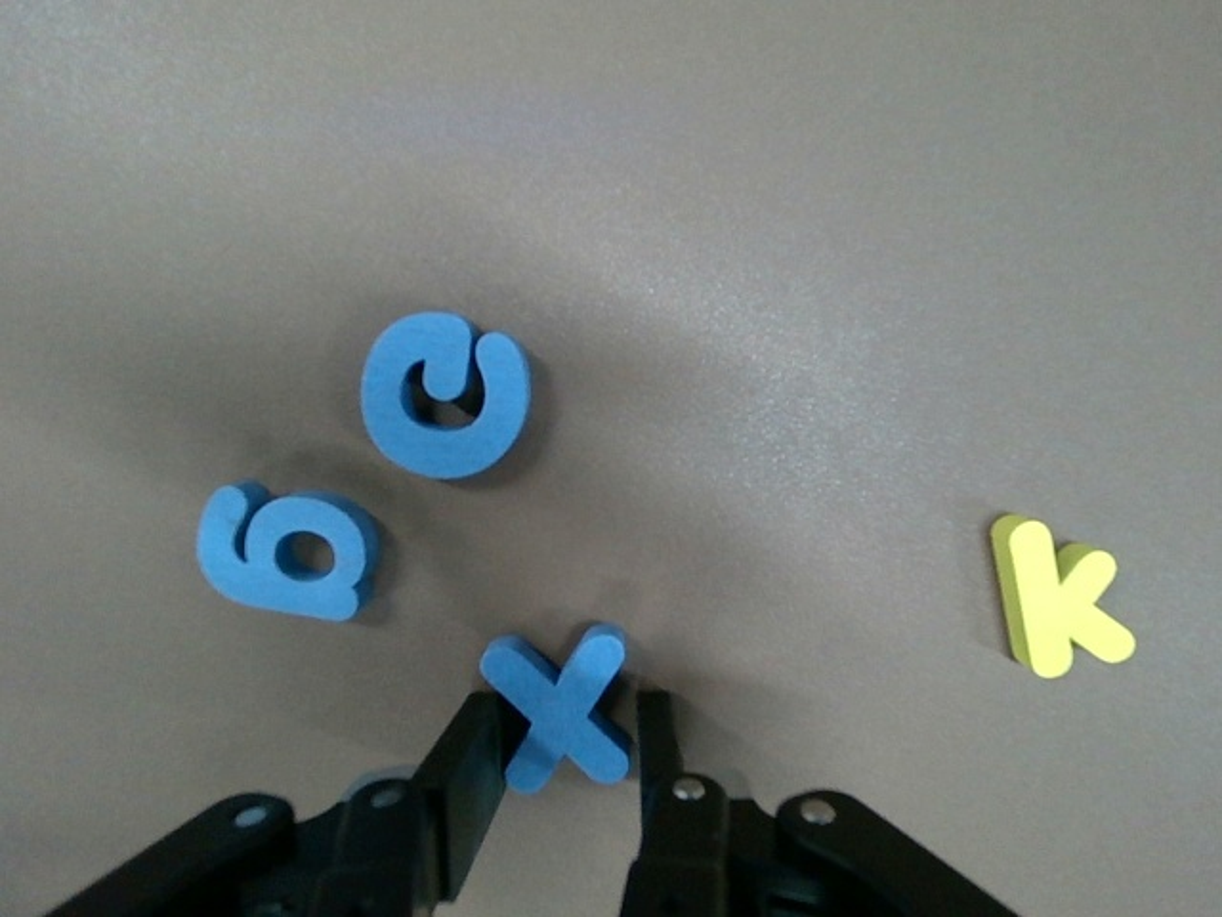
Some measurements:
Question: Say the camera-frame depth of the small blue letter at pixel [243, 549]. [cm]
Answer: 14.4 cm.

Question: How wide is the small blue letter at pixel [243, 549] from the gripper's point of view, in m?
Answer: I'd estimate 0.023 m.

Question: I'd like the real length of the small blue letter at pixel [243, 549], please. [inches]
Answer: It comes to about 1.3 in.

